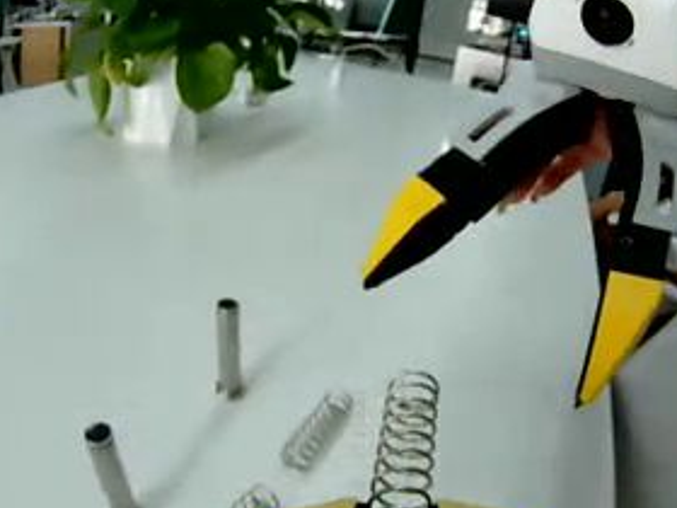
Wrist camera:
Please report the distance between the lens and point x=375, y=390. 29.2 centimetres
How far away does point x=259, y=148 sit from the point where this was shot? 68.9 centimetres
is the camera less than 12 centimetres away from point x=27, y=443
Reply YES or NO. NO
